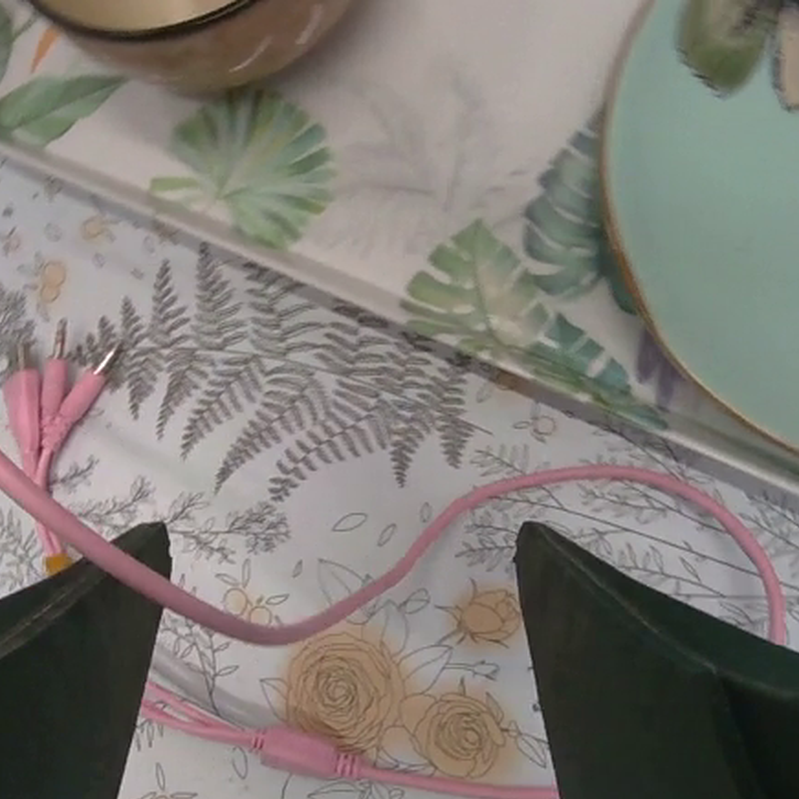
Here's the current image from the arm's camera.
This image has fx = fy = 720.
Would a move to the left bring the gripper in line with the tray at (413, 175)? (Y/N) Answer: N
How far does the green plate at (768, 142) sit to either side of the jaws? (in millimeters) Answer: Right by 129 millimeters
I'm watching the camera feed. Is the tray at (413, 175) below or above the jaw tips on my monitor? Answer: Above
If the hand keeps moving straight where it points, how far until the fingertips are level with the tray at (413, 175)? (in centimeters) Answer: 15.3 centimeters
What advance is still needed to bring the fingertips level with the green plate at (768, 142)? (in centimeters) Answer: 12.9 centimeters
